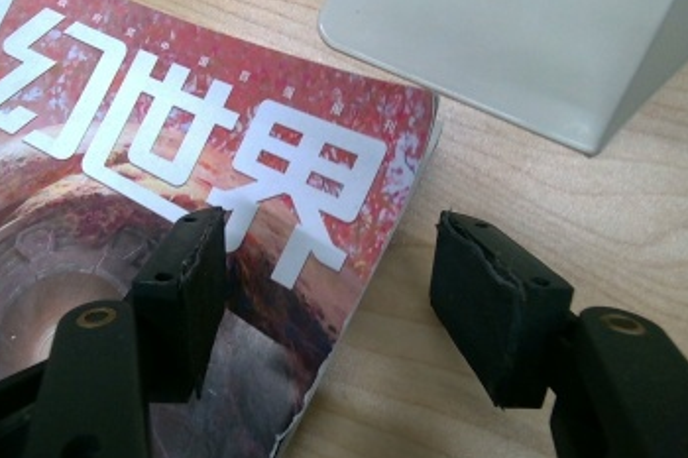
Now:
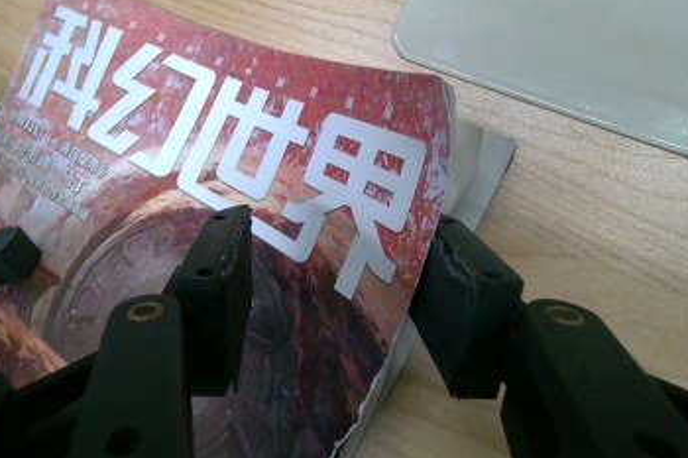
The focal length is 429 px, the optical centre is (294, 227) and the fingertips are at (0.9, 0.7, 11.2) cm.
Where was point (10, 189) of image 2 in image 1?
out of view
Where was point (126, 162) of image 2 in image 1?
[20, 142]
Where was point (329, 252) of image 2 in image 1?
[264, 241]
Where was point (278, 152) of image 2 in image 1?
[201, 134]
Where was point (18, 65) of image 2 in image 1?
out of view
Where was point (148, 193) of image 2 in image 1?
[47, 178]
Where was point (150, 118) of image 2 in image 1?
[49, 93]
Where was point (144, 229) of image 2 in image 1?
[41, 218]
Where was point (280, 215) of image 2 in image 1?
[203, 201]
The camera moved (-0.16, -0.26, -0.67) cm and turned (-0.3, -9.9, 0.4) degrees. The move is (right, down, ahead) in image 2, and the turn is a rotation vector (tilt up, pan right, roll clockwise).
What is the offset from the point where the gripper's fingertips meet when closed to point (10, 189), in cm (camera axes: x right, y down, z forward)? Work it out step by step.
In image 1: out of view, so can't triangulate
Depth ≈ 16.8 cm
Right of the camera = (x − centre x) × depth / focal length = (10 − 294) × 16.8 / 429 = -11.1 cm
Down from the camera = (y − centre y) × depth / focal length = (189 − 227) × 16.8 / 429 = -1.5 cm
Offset = (right, down, depth) − fingertips = (-11.1, -1.5, 16.8) − (0.9, 0.7, 11.2) = (-12.0, -2.2, 5.6) cm
Would closing now pinch that exact spot? no
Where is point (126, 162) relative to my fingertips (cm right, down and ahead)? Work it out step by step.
In image 1: (20, 142)
Lens distortion: small, but the point shifts too little to triangulate reliably
Depth ≈ 14.9 cm
Right of the camera = (x − centre x) × depth / focal length = (126 − 294) × 14.9 / 429 = -5.8 cm
Down from the camera = (y − centre y) × depth / focal length = (162 − 227) × 14.9 / 429 = -2.3 cm
Offset = (right, down, depth) − fingertips = (-5.8, -2.3, 14.9) − (0.9, 0.7, 11.2) = (-6.7, -3.0, 3.7) cm
Would closing now pinch that exact spot? no
